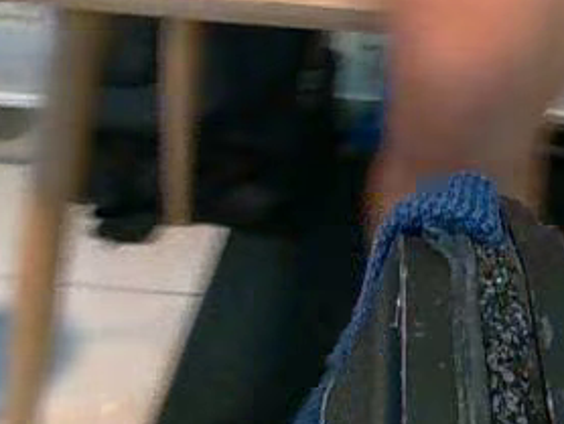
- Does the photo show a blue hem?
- Yes
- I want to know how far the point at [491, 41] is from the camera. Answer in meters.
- Maybe 0.478 meters.
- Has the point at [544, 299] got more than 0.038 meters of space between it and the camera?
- Yes
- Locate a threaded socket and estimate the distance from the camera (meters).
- I'd need a view that shows the threaded socket, and this one doesn't.
